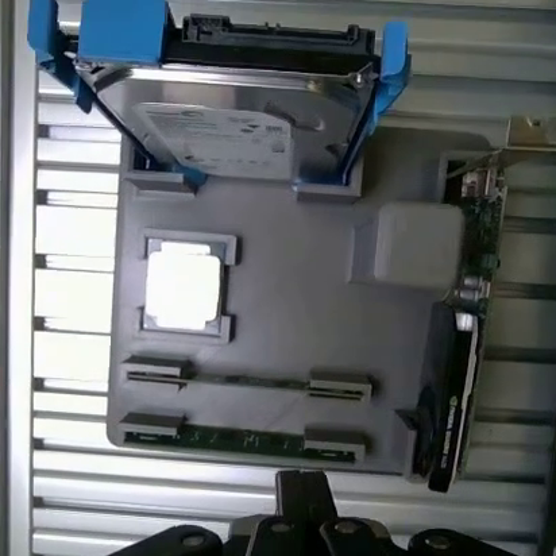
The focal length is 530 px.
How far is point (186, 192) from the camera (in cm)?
31.3
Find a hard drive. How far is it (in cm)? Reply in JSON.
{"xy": [212, 95], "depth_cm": 18.2}
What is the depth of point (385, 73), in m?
0.156
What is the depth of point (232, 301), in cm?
32.4
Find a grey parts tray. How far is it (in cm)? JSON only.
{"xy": [298, 320], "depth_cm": 32.3}
